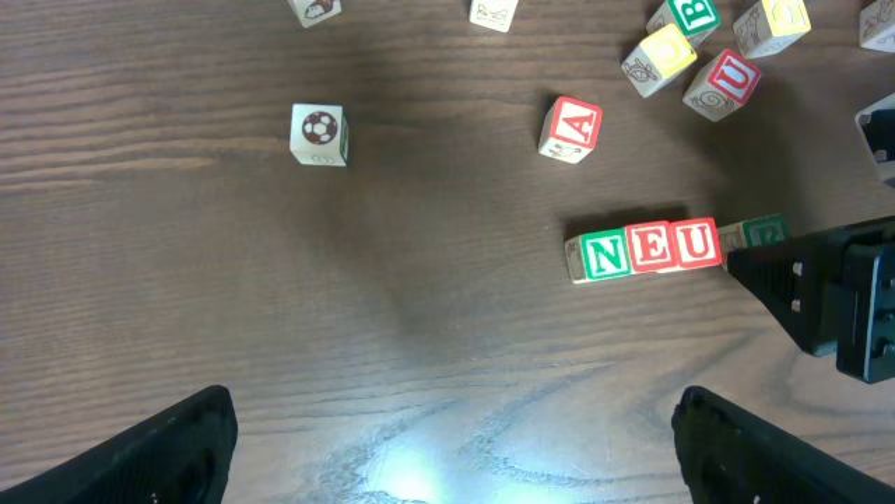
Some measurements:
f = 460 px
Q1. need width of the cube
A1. around 0.034 metres

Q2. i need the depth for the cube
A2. around 0.287 metres

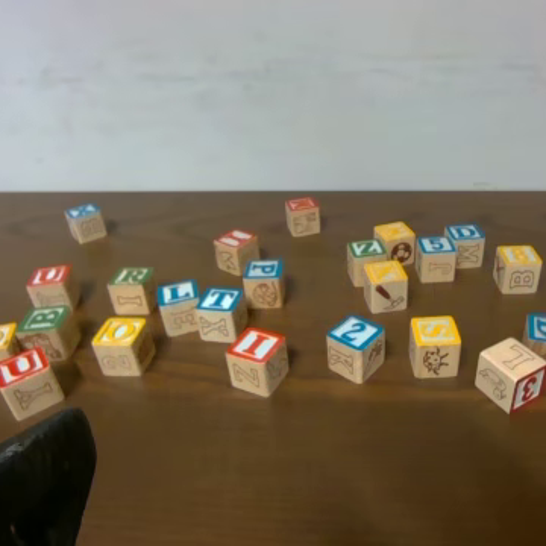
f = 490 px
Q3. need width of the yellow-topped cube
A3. around 0.033 metres

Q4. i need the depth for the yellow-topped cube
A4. around 0.322 metres

